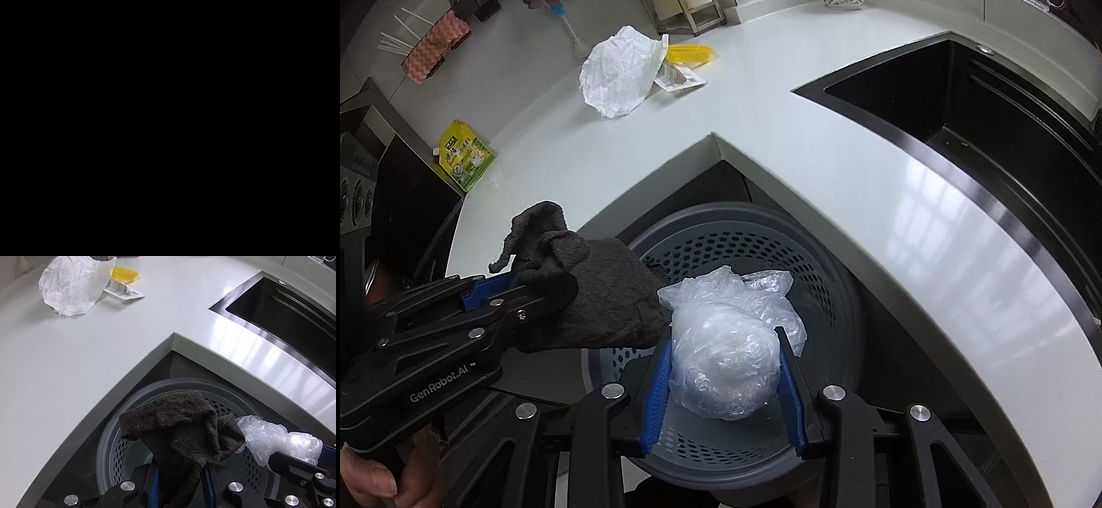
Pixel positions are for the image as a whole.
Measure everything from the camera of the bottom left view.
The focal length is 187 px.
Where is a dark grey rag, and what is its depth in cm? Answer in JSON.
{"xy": [182, 435], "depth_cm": 9.6}
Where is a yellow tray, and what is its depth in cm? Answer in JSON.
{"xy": [125, 275], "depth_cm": 30.7}
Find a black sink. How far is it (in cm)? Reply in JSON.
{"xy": [288, 322], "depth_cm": 53.0}
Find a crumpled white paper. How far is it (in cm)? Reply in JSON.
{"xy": [72, 282], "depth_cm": 26.3}
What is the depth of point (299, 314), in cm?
48.5
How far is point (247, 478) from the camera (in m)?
0.31
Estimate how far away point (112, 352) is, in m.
0.23
